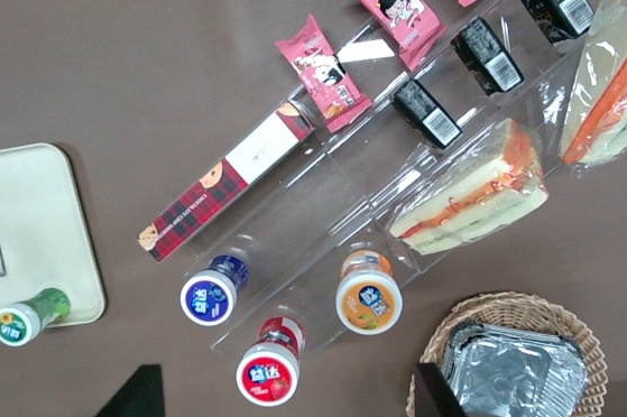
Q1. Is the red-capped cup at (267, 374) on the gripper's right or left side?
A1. Left.

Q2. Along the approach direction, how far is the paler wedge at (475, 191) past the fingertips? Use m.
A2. 0.191m.

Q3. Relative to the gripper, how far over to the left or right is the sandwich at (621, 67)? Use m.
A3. Right 0.238m.

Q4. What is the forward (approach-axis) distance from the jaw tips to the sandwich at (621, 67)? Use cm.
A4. 19.1cm.

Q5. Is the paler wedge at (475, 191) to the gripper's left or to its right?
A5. Right.

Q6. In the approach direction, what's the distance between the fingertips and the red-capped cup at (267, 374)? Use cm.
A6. 21.5cm.

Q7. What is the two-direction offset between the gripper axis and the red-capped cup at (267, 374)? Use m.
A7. Left 0.038m, down 0.113m.

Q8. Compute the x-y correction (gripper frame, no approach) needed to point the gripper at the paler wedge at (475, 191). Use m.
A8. Right 0.130m, up 0.051m.

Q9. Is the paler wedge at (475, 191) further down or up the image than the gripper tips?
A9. Up.

